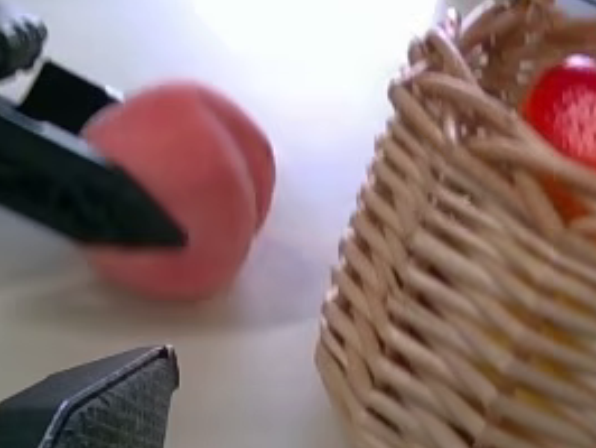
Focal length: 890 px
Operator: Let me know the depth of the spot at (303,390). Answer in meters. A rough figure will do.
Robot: Roughly 0.27 meters.
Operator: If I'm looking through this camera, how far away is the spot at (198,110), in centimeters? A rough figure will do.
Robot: 29 centimeters, roughly.
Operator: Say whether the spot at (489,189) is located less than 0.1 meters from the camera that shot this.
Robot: no
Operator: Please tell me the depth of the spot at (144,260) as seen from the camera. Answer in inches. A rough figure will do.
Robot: Approximately 11 inches.
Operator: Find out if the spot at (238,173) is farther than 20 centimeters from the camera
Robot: yes
